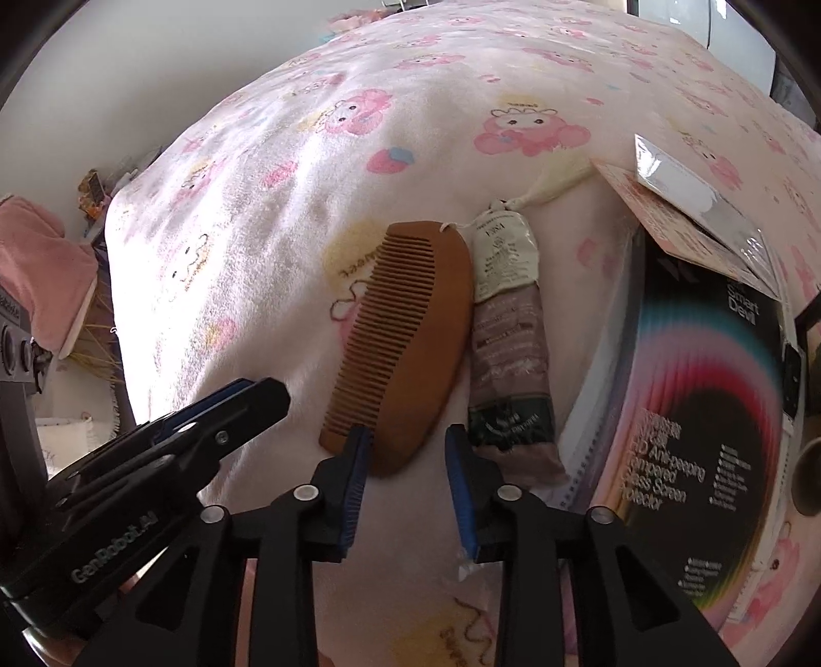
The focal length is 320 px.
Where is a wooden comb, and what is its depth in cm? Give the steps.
Pixel: (411, 327)
Opposite edges: (352, 330), (458, 366)
Apparent span = sqrt((458 - 352)^2 + (366 - 330)^2) = 112 px
Real span ≈ 4.8 cm
Distance from the camera = focal length * real span / apparent span = 320 * 4.8 / 112 = 13.7 cm
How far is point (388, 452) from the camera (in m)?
0.114
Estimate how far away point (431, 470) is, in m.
0.115
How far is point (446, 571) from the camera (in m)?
0.096
